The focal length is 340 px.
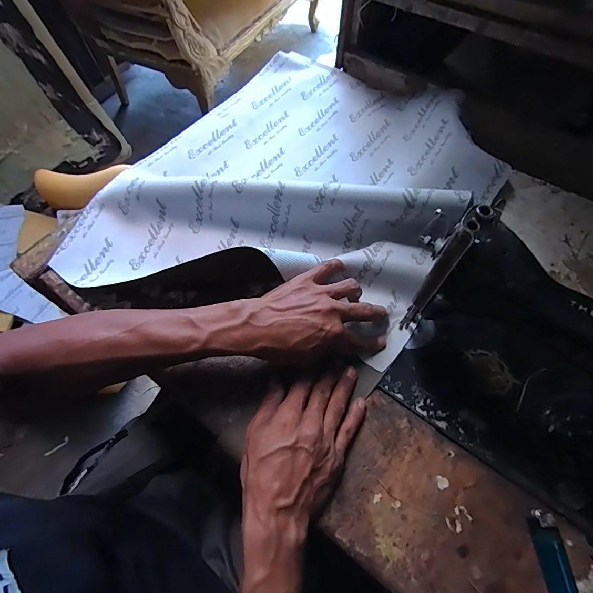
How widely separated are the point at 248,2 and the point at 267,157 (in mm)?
1542

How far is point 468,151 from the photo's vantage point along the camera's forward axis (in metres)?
0.510

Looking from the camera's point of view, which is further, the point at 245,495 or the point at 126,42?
the point at 126,42

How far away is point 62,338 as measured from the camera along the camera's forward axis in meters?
0.314

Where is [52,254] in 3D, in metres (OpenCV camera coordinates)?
(-0.337, -0.058, 0.476)

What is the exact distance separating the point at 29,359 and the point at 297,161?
0.456 m

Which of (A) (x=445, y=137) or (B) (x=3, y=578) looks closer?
(B) (x=3, y=578)

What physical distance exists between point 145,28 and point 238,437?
1767 mm

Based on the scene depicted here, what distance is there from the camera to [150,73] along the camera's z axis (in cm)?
207.4

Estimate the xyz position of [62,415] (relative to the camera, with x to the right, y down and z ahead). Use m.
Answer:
(-0.731, 0.370, 1.073)

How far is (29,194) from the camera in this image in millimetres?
1293

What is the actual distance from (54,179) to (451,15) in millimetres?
1298

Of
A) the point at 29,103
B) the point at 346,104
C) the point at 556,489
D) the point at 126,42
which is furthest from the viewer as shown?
the point at 126,42

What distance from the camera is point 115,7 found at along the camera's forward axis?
1293 mm

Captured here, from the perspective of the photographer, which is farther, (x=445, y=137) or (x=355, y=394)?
(x=445, y=137)

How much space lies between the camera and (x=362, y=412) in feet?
1.224

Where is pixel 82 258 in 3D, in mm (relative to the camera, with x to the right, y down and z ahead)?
(-297, -53, 478)

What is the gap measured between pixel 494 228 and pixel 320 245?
25.7cm

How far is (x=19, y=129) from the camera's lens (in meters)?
1.209

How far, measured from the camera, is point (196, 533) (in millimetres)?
483

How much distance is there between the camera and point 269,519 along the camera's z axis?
0.297 metres

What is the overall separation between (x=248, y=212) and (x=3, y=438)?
3.633ft

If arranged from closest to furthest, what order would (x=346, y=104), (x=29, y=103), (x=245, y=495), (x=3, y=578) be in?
(x=3, y=578)
(x=245, y=495)
(x=346, y=104)
(x=29, y=103)
